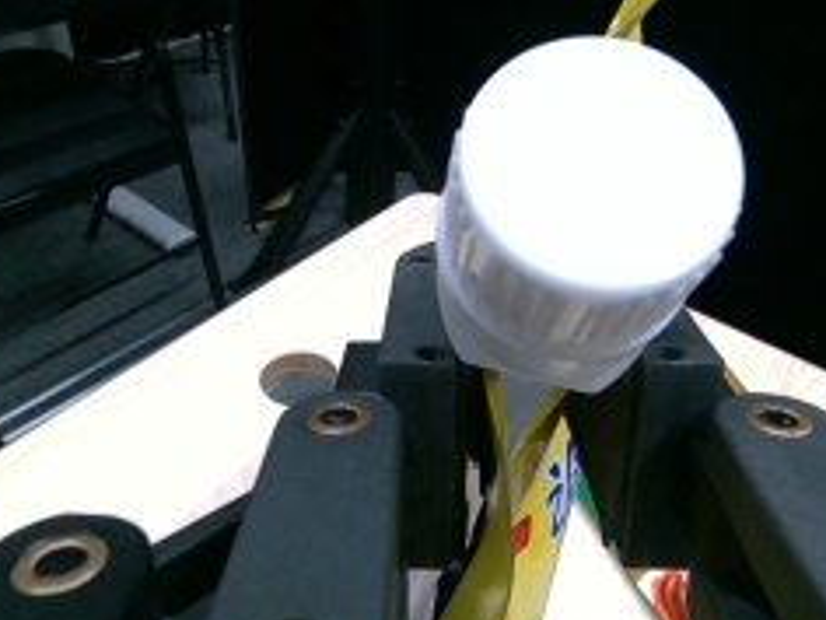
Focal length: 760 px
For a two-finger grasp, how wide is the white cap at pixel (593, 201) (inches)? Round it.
1 in.

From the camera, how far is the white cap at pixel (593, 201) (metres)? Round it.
0.07 m.

